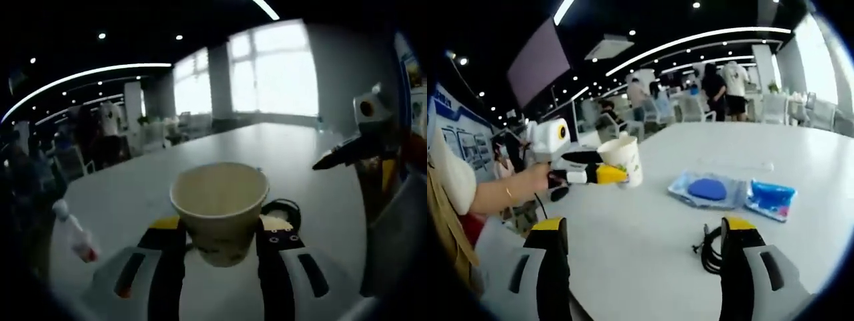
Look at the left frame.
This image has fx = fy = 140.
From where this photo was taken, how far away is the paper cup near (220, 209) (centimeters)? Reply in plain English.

13.3 centimetres from the camera.

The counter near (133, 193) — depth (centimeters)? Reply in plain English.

About 44.5 centimetres.

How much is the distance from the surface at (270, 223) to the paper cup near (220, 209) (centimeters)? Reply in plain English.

Around 5.6 centimetres, point to point.

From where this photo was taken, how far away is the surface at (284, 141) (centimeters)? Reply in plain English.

It's about 98.3 centimetres away.

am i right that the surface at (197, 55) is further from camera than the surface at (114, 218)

Yes

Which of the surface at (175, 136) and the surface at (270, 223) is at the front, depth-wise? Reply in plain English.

The surface at (270, 223) is closer to the camera.

